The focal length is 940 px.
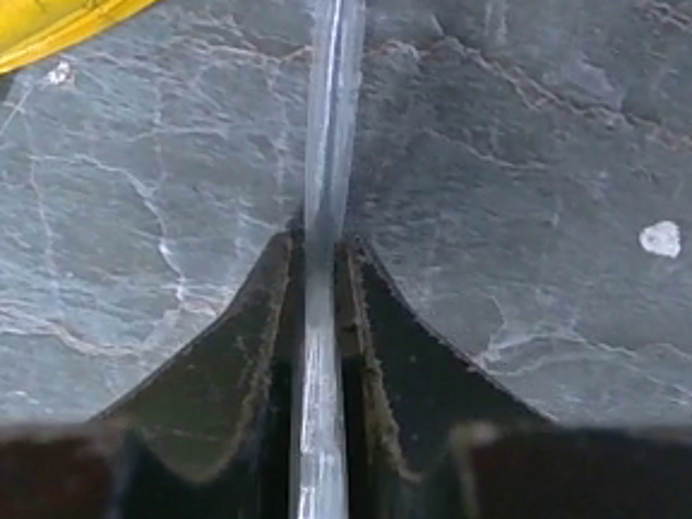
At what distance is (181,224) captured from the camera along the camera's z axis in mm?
151

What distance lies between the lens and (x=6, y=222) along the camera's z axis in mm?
151

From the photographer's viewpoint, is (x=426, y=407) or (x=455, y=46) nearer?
(x=426, y=407)

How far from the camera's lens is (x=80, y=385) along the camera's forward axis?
16.5cm

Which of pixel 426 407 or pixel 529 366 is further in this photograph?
pixel 529 366

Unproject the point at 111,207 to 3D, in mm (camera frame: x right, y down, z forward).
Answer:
(-37, -8, 150)

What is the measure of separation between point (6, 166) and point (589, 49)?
0.092 m

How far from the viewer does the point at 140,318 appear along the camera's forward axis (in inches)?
6.27

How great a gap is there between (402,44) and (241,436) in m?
0.078

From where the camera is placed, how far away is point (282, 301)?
11.5cm

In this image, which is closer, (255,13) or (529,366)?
(255,13)

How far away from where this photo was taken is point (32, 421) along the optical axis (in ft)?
0.553

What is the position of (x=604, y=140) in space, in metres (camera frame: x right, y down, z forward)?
(0.040, -0.019, 0.145)

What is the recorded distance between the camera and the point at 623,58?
0.456 ft

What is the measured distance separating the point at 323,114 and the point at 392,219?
21 millimetres

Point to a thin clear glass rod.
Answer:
(335, 22)

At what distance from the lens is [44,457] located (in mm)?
35

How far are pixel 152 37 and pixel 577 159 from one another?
68mm
